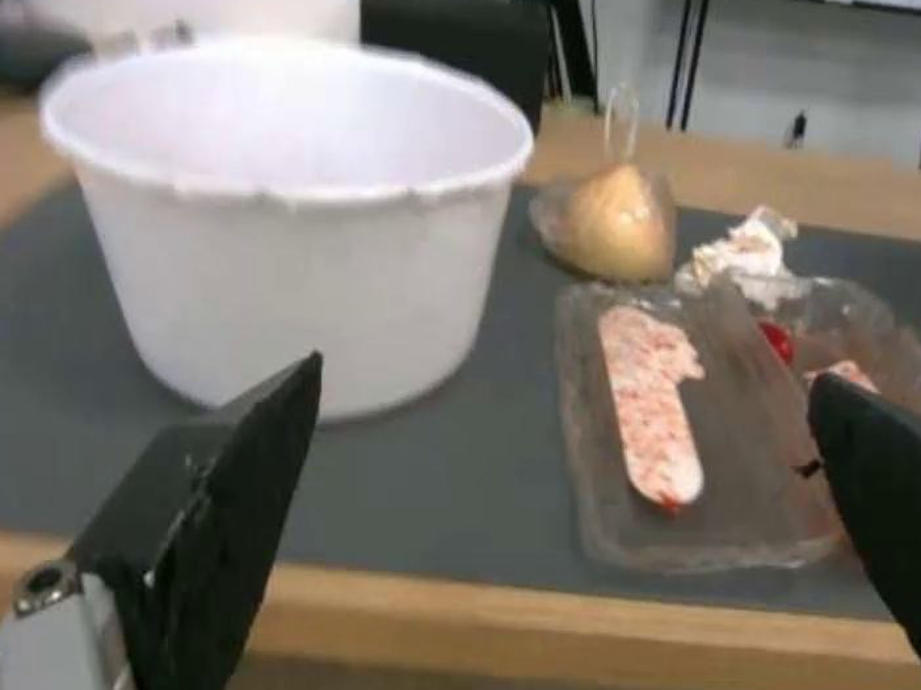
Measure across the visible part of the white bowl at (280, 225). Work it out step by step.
Real size ≈ 17.3 cm
Endpoints: (88, 204), (495, 249)
Apparent size = √((495 − 88)² + (249 − 204)²) = 409 px
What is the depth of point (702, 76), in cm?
294.5
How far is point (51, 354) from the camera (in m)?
0.311
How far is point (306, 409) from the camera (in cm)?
11.9
